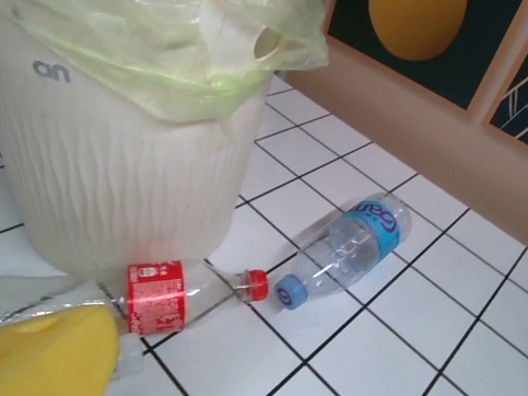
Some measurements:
| jaw tips to the blue-label bottle at pixel <352, 239> forward along the gripper's pointing direction (cm) | 32.0 |
| the red-label bottle at pixel <165, 294> lateral offset from the jaws (cm) | 13.5 to the left |
| the blue-label bottle at pixel <352, 239> lateral position vs fingertips (cm) | 2.9 to the right |
| fingertip plane to the red-label bottle at pixel <165, 294> (cm) | 20.9 |
